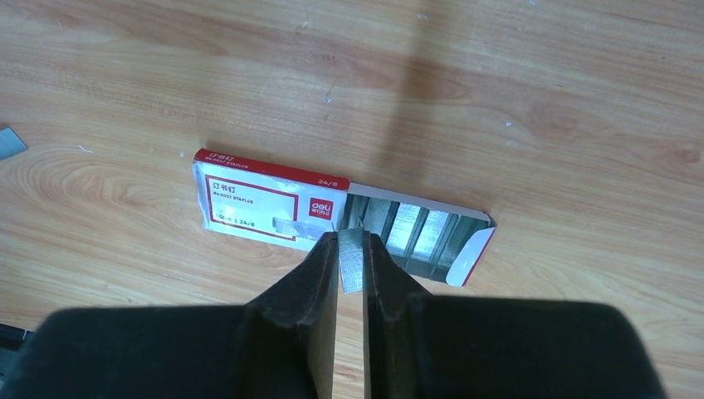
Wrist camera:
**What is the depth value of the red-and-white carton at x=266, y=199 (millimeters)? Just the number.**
156

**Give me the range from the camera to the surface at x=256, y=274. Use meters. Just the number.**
0.204

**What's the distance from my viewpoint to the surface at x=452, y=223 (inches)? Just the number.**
6.1

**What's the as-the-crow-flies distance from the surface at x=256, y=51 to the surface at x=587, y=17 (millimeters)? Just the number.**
111

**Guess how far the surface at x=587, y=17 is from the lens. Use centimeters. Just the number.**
10.9

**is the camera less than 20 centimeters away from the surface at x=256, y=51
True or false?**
True

